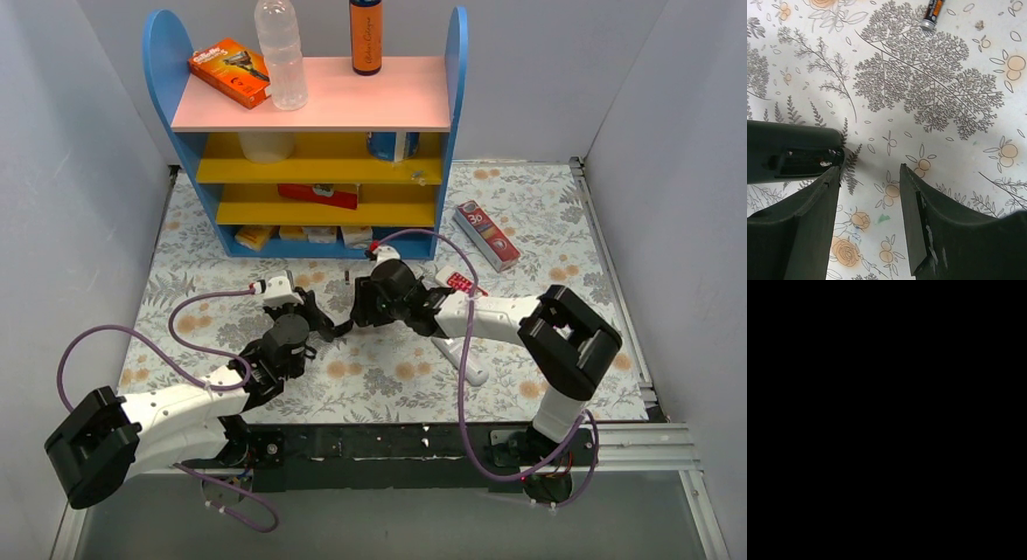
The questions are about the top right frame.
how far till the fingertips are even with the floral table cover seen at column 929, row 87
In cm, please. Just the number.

6.6

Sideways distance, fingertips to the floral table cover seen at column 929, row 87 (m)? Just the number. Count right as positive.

0.047

